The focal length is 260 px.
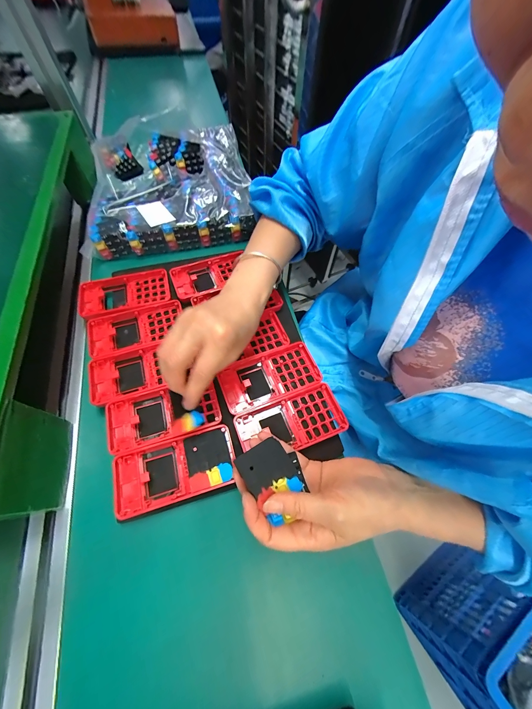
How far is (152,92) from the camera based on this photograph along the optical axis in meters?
0.93

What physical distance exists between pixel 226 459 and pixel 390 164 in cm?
33.3

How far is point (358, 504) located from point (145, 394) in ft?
0.83

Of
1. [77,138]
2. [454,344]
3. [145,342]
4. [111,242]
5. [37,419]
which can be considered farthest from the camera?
[77,138]

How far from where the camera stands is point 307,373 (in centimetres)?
34.2

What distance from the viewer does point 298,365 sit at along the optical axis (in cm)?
34.8

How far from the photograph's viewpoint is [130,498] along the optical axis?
26.8 centimetres

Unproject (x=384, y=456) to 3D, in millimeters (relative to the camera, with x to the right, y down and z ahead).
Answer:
(128, 110, 285)

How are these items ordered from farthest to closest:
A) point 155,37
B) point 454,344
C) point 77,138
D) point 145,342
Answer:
1. point 155,37
2. point 77,138
3. point 145,342
4. point 454,344

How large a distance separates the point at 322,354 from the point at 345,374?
4.6cm

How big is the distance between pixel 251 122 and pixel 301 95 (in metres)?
0.37

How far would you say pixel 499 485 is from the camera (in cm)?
19.5

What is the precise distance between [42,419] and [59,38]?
1530 mm

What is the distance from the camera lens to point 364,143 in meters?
0.26

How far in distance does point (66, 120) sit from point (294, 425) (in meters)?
0.61

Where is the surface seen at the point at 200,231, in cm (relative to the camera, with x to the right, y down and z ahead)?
(-10.9, -20.3, 43.7)

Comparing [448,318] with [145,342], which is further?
[145,342]

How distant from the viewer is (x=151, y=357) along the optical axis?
343mm

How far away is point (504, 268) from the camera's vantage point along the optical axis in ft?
0.61

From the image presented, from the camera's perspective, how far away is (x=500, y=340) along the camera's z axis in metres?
0.20

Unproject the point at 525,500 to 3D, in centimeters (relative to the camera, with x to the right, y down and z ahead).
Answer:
(17.5, 9.8, 17.8)

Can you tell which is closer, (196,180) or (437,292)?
(437,292)

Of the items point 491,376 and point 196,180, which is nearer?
point 491,376
